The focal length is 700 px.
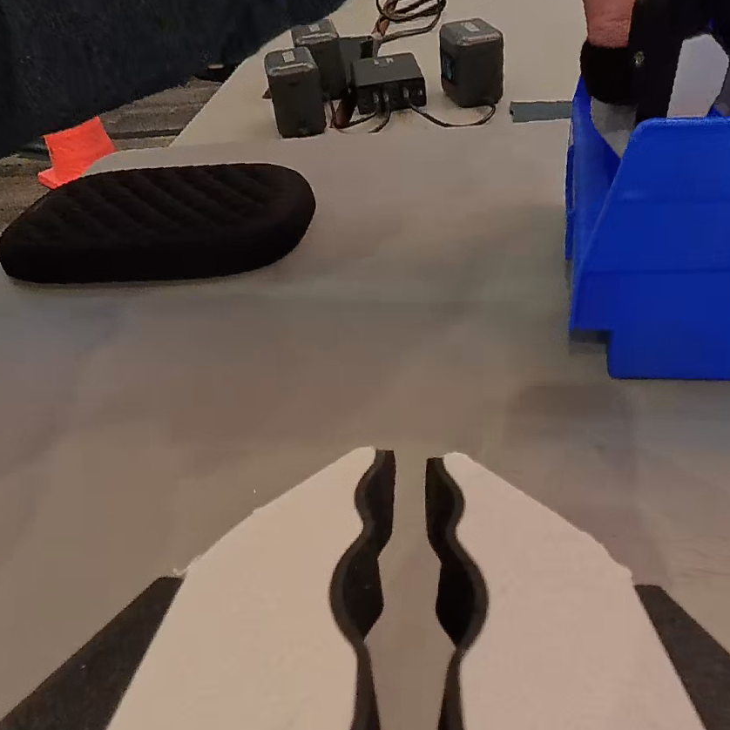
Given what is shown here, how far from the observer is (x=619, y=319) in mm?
273

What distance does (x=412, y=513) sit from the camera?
0.802 ft

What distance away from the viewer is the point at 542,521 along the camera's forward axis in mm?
102

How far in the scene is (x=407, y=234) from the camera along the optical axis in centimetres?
43.6

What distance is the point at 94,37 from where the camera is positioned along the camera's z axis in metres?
0.340

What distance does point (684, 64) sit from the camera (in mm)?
290

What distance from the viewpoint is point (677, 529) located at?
0.729 feet

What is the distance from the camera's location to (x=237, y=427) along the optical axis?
300 mm

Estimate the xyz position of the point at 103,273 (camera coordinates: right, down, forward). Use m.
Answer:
(-0.145, -0.043, 0.428)

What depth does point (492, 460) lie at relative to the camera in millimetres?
263
